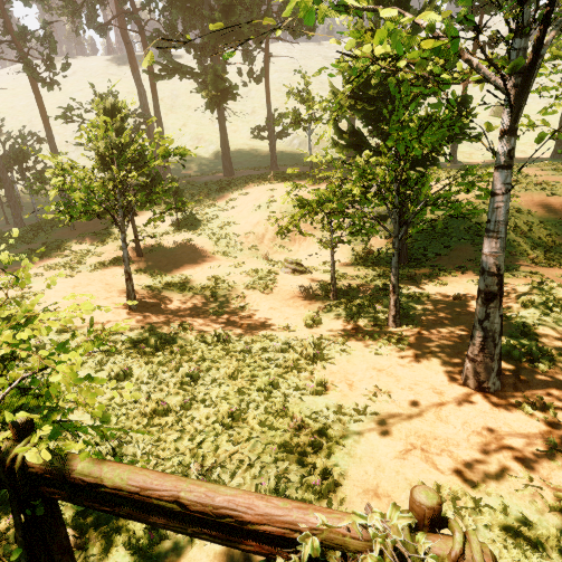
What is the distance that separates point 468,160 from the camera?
40.8 m

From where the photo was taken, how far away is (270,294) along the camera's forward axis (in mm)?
16558

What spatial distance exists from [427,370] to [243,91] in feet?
221

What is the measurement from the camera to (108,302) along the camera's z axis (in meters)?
14.8

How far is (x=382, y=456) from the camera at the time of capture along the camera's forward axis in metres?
7.19

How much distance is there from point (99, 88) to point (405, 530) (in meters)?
82.2

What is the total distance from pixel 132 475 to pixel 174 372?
7.88 m

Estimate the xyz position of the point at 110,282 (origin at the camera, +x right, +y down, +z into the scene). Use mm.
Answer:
(-8773, 60, 17583)

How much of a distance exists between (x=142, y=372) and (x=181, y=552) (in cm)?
563

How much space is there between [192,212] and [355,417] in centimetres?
2258

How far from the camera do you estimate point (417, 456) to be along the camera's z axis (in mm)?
7233

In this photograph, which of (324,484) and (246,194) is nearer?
(324,484)

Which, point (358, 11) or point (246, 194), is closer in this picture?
point (358, 11)

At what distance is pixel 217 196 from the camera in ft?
95.6

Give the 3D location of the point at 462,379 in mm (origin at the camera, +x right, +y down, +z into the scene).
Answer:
(4621, 2542, 9651)

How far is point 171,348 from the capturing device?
457 inches

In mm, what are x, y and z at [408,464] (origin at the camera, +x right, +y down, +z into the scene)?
(2396, 3504, 7058)

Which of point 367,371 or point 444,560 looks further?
point 367,371

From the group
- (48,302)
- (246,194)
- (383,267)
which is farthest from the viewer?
(246,194)

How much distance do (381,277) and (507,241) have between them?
24.2 feet

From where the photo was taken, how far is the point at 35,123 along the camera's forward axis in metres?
54.5

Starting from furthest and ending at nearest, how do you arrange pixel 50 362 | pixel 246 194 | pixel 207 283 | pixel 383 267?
pixel 246 194 → pixel 383 267 → pixel 207 283 → pixel 50 362

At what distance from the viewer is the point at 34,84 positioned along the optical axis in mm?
29394
